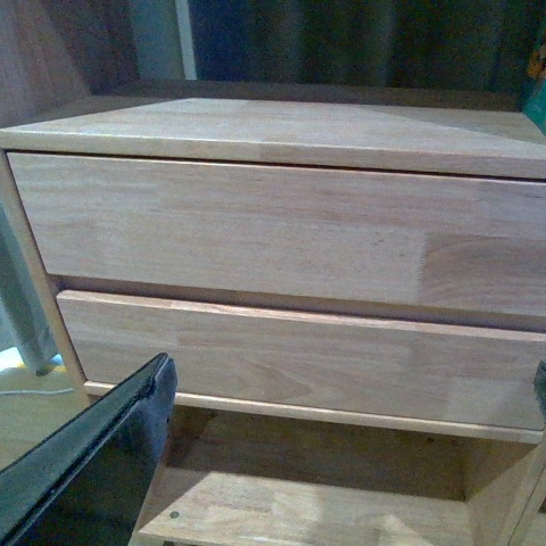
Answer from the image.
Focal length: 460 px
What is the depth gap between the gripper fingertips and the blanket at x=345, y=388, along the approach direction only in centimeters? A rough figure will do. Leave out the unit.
not in view
Are my finger tips less than 40 cm off from the drawer fronts at x=325, y=233?
yes
